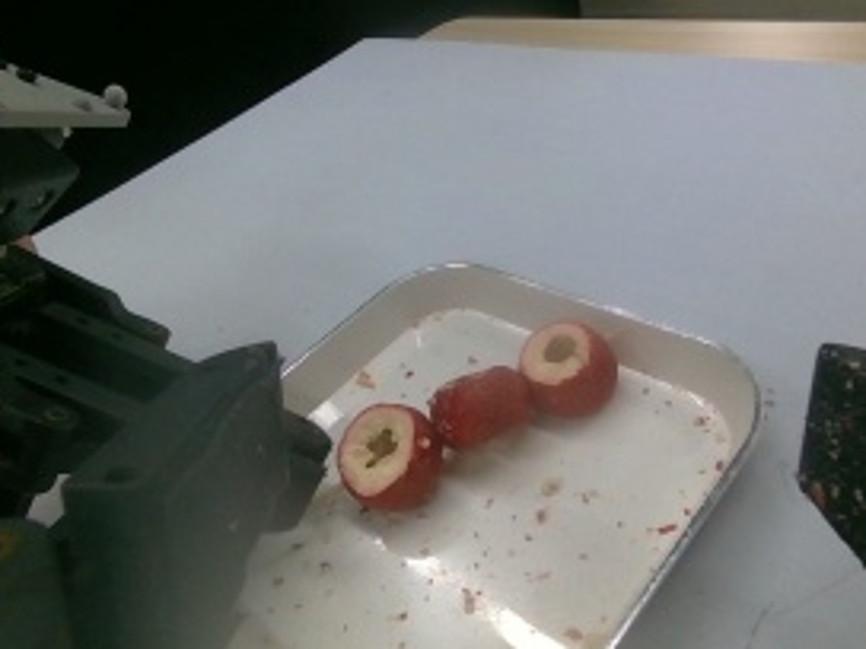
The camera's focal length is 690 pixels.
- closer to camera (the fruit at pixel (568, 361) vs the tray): the tray
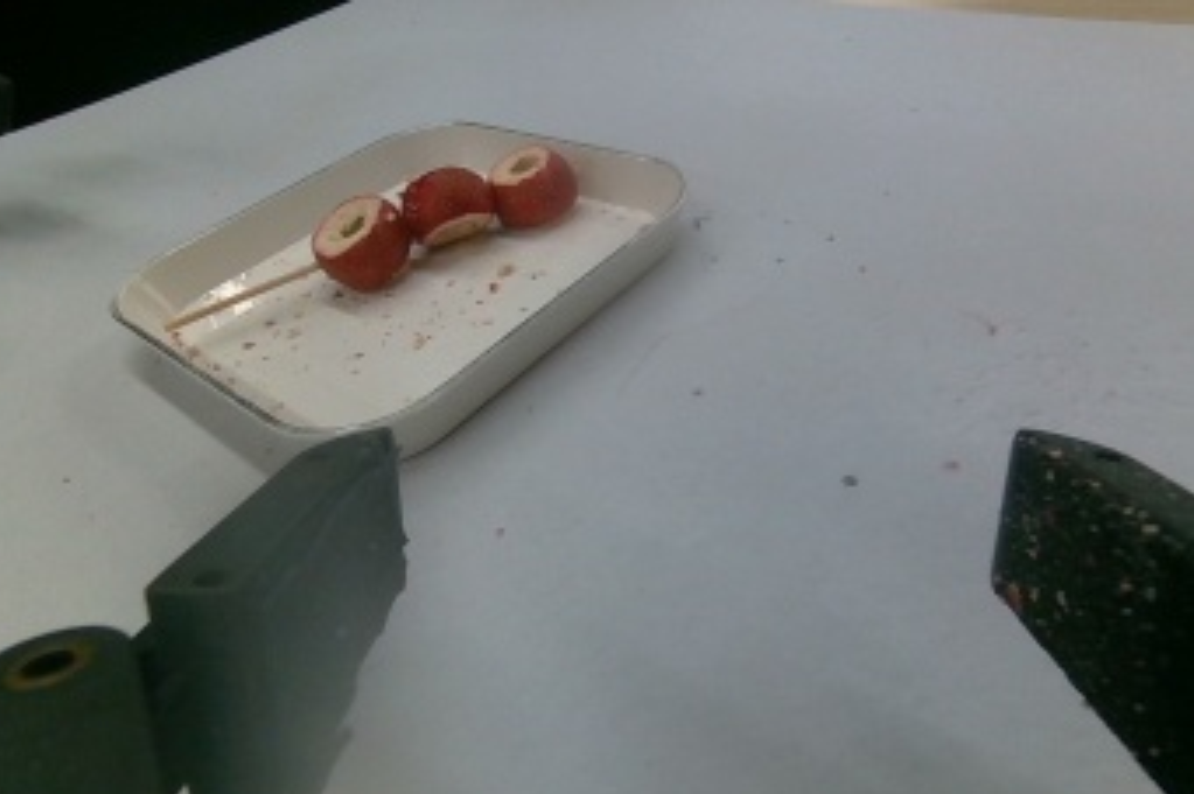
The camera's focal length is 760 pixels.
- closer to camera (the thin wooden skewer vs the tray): the tray
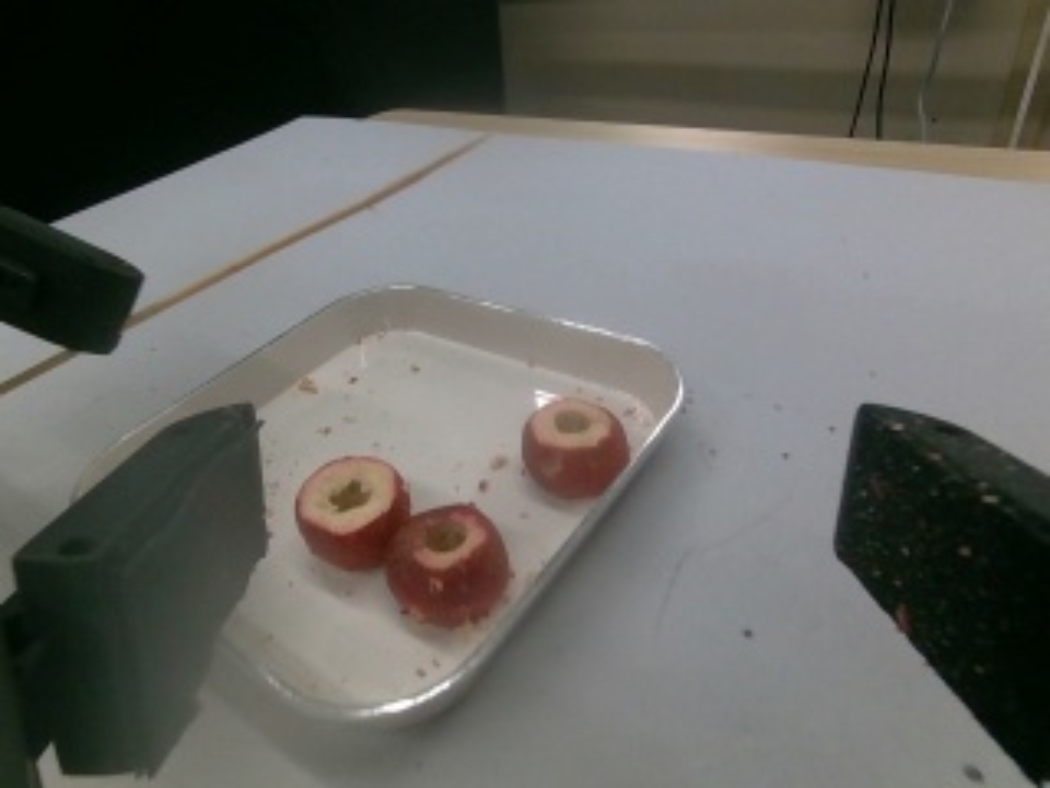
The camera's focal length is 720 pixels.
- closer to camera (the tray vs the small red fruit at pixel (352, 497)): the small red fruit
